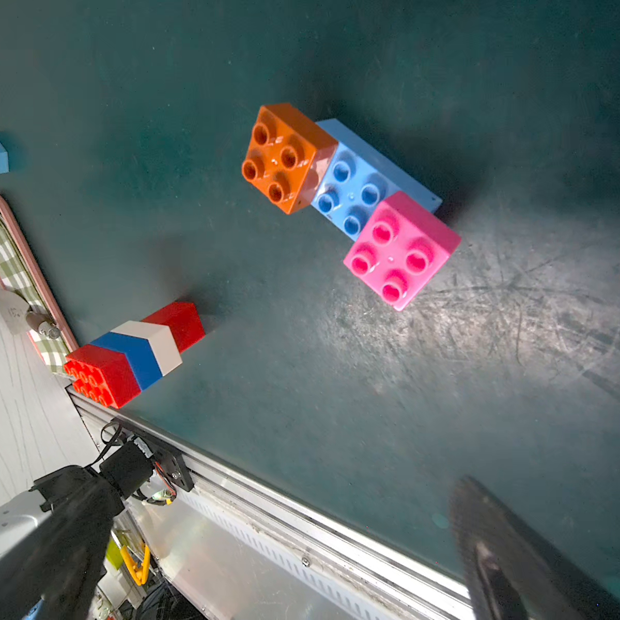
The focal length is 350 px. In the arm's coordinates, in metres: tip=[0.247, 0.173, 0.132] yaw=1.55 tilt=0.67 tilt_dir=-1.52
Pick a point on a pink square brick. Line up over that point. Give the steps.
Pink square brick: at (407, 244)
Going straight down, the gripper lands at: (420, 311)
Offset right in the picture ≈ -0.003 m
Offset up in the picture ≈ 0.045 m
Picture right, in the arm's axes = (cos(yaw), sin(yaw)) = (cos(1.55), sin(1.55)) = (0.021, 1.000)
Picture up, in the arm's axes = (-sin(yaw), cos(yaw)) = (-1.000, 0.021)
Move = offset right × picture right + offset up × picture up = -0.003 × (0.021, 1.000) + 0.045 × (-1.000, 0.021) = (-0.045, -0.002) m
New position = tip + move = (0.247, 0.173) + (-0.045, -0.002) = (0.202, 0.171) m
Distance to move = √((-0.045)² + (-0.002)²) = 0.045 m
Lined up before the move (within 0.02 m)? 0.045 ≥ 0.02, so no
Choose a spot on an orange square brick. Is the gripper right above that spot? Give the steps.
Orange square brick: at (290, 151)
Going straight down, the gripper lands at: (420, 311)
Offset right in the picture ≈ -0.057 m
Offset up in the picture ≈ 0.073 m
Picture right, in the arm's axes = (cos(yaw), sin(yaw)) = (cos(1.55), sin(1.55)) = (0.021, 1.000)
Picture up, in the arm's axes = (-sin(yaw), cos(yaw)) = (-1.000, 0.021)
Move = offset right × picture right + offset up × picture up = -0.057 × (0.021, 1.000) + 0.073 × (-1.000, 0.021) = (-0.074, -0.055) m
New position = tip + move = (0.247, 0.173) + (-0.074, -0.055) = (0.173, 0.118) m
Distance to move = √((-0.074)² + (-0.055)²) = 0.092 m
Lined up (within 0.02 m)? 0.092 ≥ 0.02, so no
